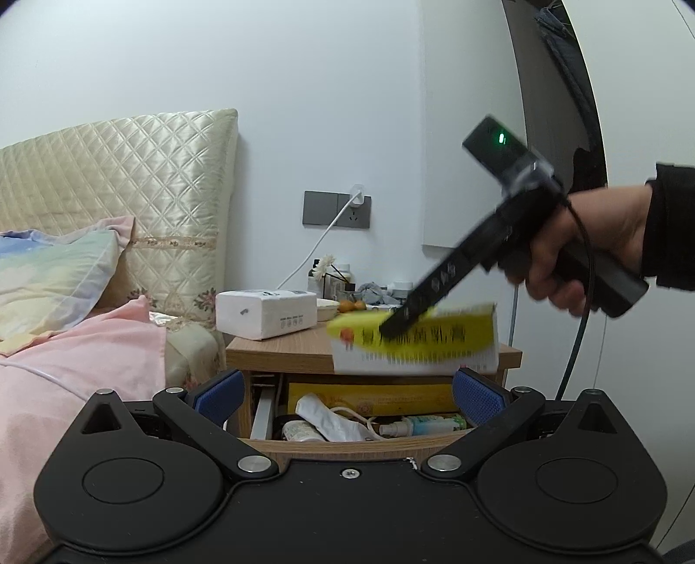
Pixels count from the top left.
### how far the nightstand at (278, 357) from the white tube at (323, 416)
The straight-line distance between the nightstand at (278, 357) and the white tube at (323, 416) is 97 mm.

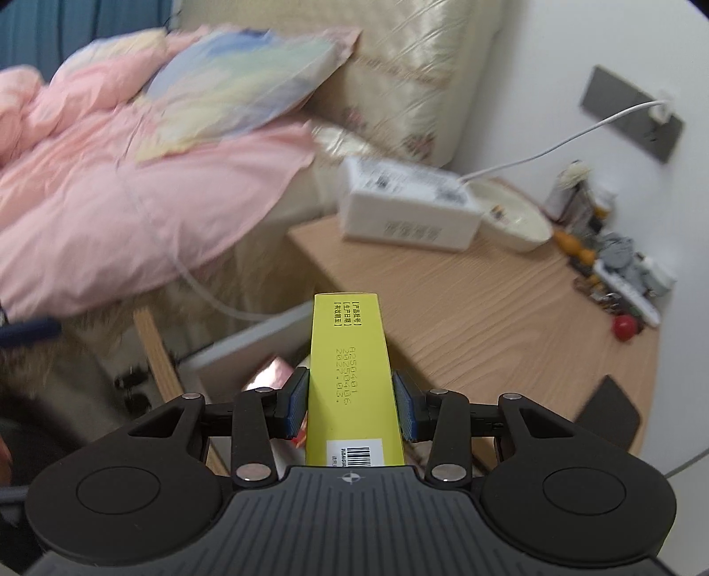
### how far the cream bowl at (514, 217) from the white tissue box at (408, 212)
The straight-line distance between the cream bowl at (514, 217) and the white tissue box at (408, 212) is 216 mm.

